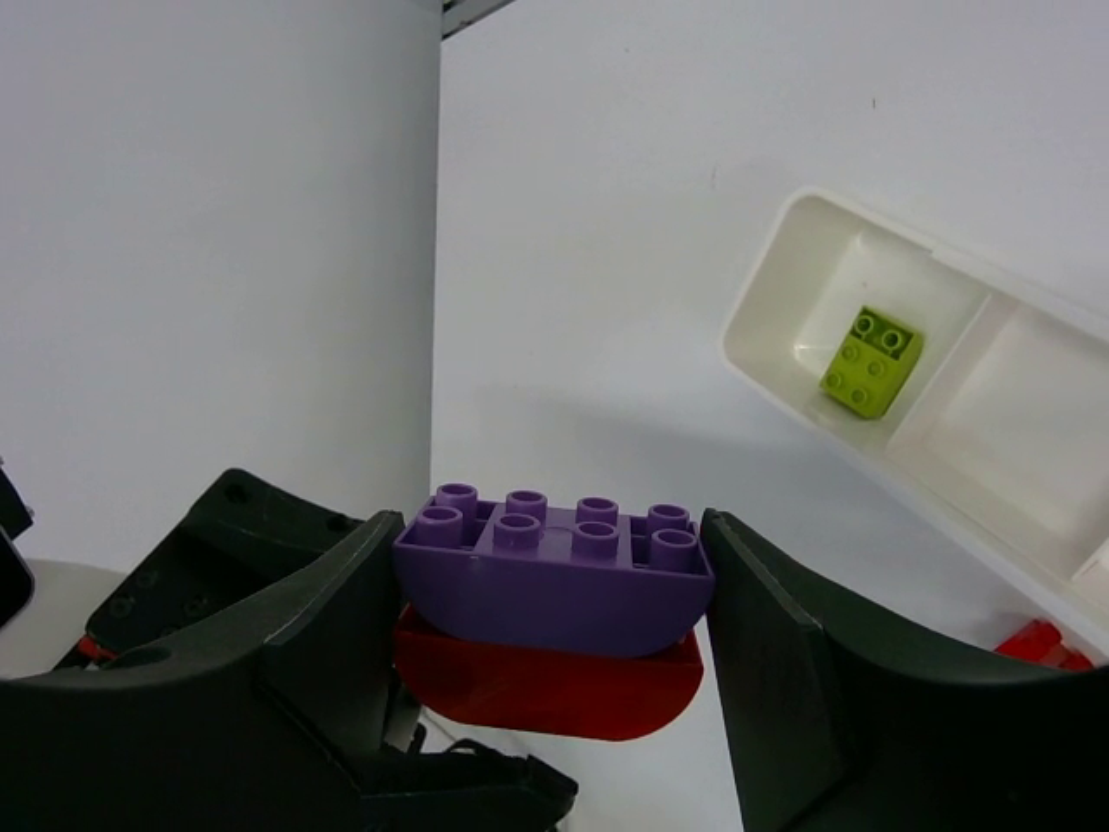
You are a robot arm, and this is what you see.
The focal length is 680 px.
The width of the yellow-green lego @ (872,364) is 3.4 cm.
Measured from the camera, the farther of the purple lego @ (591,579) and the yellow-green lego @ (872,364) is the yellow-green lego.
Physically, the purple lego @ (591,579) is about 6.0 cm in length.
